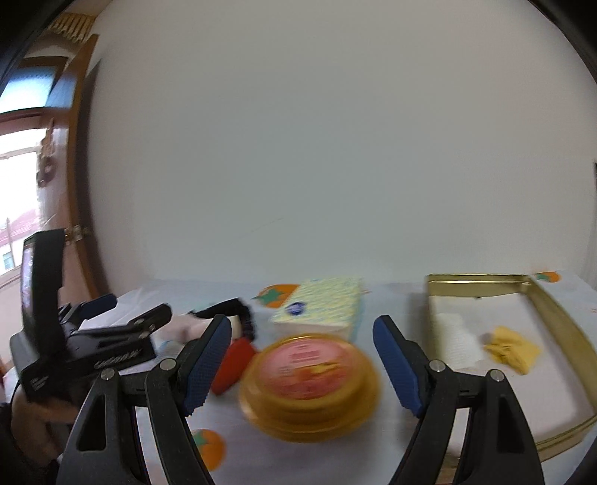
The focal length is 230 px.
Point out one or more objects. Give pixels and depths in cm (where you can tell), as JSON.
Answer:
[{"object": "round gold lid", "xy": [310, 377], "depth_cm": 14.9}, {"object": "gold tin", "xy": [560, 321]}, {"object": "white cloth", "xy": [455, 341], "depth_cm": 17.3}, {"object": "yellow cloth", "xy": [511, 349]}, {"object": "red roll", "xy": [233, 362], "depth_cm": 22.6}]

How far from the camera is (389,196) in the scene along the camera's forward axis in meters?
0.362

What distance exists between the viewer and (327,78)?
1.021 ft

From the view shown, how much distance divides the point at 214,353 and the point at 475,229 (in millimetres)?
438

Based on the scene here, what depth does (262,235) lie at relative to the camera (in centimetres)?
45.7

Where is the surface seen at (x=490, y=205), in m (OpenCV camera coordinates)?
(0.342, -0.086, 0.309)

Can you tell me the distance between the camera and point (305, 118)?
13.84 inches

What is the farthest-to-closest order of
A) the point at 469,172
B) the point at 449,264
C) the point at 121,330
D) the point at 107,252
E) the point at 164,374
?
the point at 107,252 > the point at 449,264 > the point at 469,172 > the point at 121,330 > the point at 164,374

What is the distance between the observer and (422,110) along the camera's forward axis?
0.953 ft

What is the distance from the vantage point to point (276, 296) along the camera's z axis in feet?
1.355

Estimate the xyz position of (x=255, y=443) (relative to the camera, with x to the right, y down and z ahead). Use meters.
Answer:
(-0.038, 0.157, 0.142)

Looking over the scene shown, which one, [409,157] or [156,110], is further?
[156,110]

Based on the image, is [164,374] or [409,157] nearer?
[164,374]

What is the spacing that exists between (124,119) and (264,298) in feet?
2.179

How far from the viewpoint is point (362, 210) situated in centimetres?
38.5

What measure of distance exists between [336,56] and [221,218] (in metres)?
0.395

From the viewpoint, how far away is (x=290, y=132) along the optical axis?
0.368 metres

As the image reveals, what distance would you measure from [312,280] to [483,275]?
267 mm
